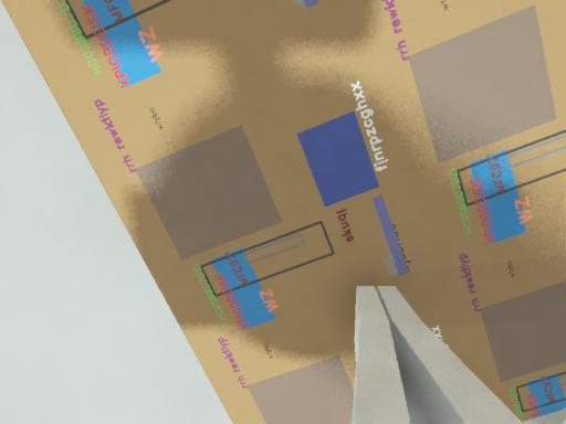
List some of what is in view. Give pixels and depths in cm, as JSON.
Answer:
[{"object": "box", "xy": [329, 179], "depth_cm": 11.3}]

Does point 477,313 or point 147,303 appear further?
point 147,303

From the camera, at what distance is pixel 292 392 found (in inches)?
5.31

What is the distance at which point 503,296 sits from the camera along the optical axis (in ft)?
0.406

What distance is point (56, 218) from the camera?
16.5cm

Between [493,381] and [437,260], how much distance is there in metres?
0.051

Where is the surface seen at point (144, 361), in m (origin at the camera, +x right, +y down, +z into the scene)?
(-0.066, 0.071, 0.186)

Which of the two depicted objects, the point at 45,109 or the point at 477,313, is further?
the point at 45,109

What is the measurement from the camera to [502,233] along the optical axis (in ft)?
0.385

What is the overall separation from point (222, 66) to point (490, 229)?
0.090m

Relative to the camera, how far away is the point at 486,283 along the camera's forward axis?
4.82 inches

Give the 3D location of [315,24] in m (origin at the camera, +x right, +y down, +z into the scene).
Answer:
(0.008, -0.048, 0.101)

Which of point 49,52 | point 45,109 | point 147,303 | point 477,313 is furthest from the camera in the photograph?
point 147,303

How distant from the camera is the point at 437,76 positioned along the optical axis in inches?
4.11

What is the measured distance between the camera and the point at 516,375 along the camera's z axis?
0.435ft

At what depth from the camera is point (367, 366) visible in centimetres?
8.1

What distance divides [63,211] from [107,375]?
0.083 meters

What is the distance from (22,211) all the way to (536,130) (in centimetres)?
18.9
